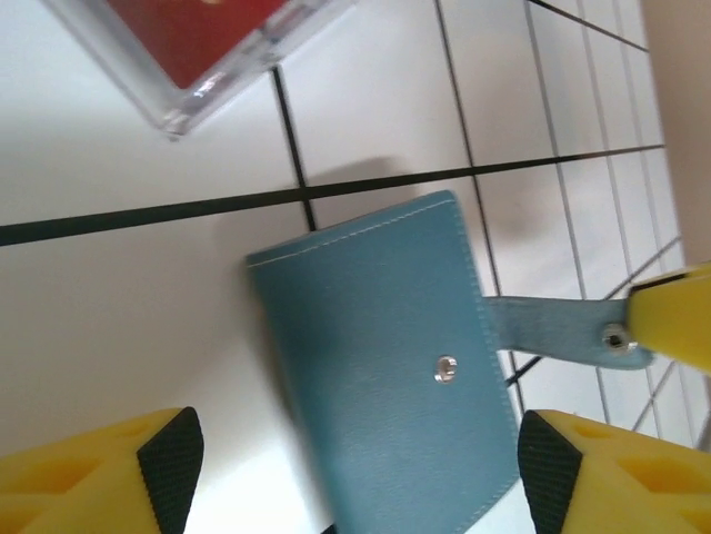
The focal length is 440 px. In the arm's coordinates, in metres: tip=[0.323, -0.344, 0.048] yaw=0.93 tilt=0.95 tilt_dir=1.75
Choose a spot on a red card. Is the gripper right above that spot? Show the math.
Red card: pixel (211, 33)
Where the gripper would land: (266, 411)
Gap right in the image ≈ -0.034 m
Gap up in the image ≈ 0.083 m
Image right, in the arm's axes = (cos(yaw), sin(yaw)) = (cos(0.93), sin(0.93)) = (0.598, 0.802)
Image up, in the arm's axes = (-sin(yaw), cos(yaw)) = (-0.802, 0.598)
Move = gap right × image right + gap up × image up = -0.034 × (0.598, 0.802) + 0.083 × (-0.802, 0.598) = (-0.087, 0.022) m
New position = tip + move = (0.323, -0.344) + (-0.087, 0.022) = (0.236, -0.322) m
Length of the move = √((-0.087)² + 0.022²) = 0.090 m
Lined up (within 0.02 m)? 0.090 ≥ 0.02, so no
